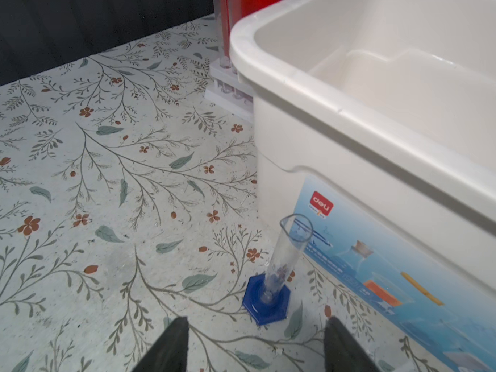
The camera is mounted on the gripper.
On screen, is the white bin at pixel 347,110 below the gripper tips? No
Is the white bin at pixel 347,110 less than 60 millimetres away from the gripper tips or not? No
